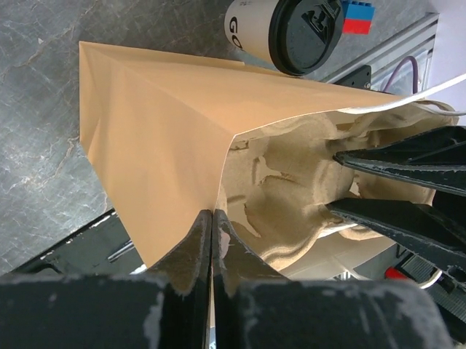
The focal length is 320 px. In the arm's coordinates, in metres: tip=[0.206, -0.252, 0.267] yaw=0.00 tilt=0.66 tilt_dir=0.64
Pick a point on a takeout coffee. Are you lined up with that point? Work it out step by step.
Takeout coffee: at (285, 33)
Spot straight below the gripper: (88, 94)
Offset right in the picture ≈ 0.166 m
Offset up in the picture ≈ 0.063 m
Picture right, in the arm's axes = (cos(yaw), sin(yaw)) = (cos(0.00), sin(0.00)) = (1.000, 0.000)
Picture up, in the arm's axes = (-sin(yaw), cos(yaw)) = (0.000, 1.000)
Move = offset right · picture right + offset up · picture up = 0.166 · (1.000, 0.000) + 0.063 · (0.000, 1.000) = (0.166, 0.063) m
Target = tip + move = (0.206, -0.252) + (0.166, 0.063) = (0.372, -0.189) m
Distance to move = √(0.166² + 0.063²) = 0.178 m
Lined up (within 0.02 m)? 0.178 ≥ 0.02, so no
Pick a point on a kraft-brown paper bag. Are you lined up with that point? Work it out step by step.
Kraft-brown paper bag: at (150, 145)
Spot straight below the gripper: (88, 94)
Offset right in the picture ≈ -0.004 m
Offset up in the picture ≈ 0.014 m, ignoring height (the point only appears below the landing spot because of the viewpoint)
Picture right, in the arm's axes = (cos(yaw), sin(yaw)) = (cos(0.00), sin(0.00)) = (1.000, 0.000)
Picture up, in the arm's axes = (-sin(yaw), cos(yaw)) = (0.000, 1.000)
Move = offset right · picture right + offset up · picture up = -0.004 · (1.000, 0.000) + 0.014 · (0.000, 1.000) = (-0.004, 0.014) m
Target = tip + move = (0.206, -0.252) + (-0.004, 0.014) = (0.202, -0.238) m
Distance to move = √((-0.004)² + 0.014²) = 0.015 m
Lined up (within 0.02 m)? 0.015 < 0.02, so yes
